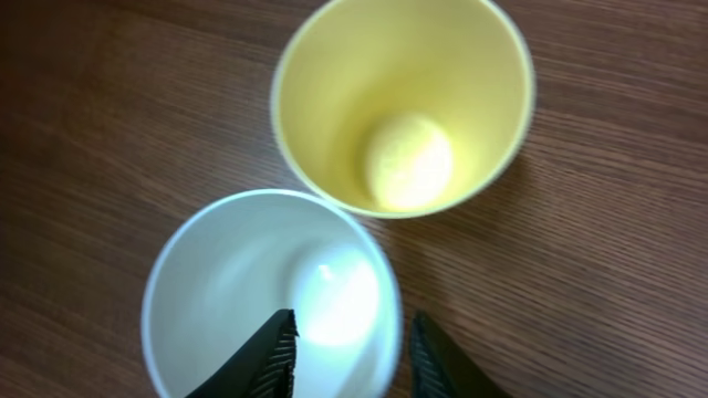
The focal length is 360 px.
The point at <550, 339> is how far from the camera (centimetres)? approximately 16.6 centimetres
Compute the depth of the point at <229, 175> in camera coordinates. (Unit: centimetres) approximately 20.3 centimetres
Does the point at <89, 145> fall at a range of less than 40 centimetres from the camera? yep
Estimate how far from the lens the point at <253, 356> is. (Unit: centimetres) approximately 6.8 centimetres
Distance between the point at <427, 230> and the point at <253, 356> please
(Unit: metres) approximately 0.127 metres
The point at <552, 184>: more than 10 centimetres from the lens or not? yep
